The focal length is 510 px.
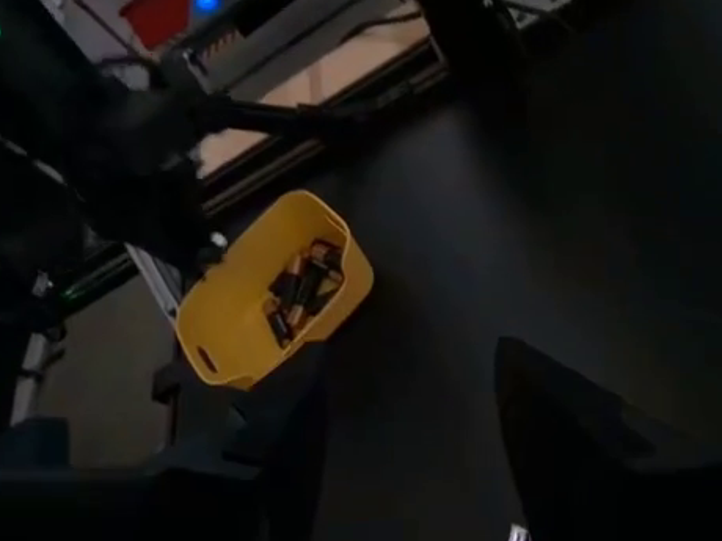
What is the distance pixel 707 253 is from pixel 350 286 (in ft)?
0.734

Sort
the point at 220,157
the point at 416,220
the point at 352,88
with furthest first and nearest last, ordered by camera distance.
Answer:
the point at 220,157, the point at 352,88, the point at 416,220

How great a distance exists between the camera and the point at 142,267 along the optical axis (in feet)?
1.637

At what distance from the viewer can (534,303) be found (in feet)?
1.079

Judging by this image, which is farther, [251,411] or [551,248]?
[551,248]

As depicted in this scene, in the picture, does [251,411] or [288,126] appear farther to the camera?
[288,126]

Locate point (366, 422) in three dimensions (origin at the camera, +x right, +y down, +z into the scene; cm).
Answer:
(0.4, 10.5, 34.9)

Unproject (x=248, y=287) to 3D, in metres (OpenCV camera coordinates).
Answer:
(-0.097, 0.015, 0.442)

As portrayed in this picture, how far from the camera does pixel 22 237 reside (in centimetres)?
30.6

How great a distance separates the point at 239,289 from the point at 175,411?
0.425 ft

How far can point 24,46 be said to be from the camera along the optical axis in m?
0.289

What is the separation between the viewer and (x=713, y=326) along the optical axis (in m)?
0.270

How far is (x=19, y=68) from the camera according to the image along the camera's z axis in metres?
0.287

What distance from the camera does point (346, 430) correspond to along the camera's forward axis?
35.5cm

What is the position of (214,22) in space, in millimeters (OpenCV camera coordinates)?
(-207, -350, 721)

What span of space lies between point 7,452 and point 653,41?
49.94 inches

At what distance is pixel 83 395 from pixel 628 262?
1.762 feet

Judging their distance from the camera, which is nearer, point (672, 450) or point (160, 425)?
point (672, 450)

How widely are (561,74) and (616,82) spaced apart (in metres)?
0.045

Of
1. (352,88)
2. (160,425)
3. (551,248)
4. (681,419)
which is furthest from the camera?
(352,88)

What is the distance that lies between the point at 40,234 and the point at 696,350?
1.257ft

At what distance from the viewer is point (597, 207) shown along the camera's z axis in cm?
33.8

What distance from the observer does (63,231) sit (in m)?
0.321
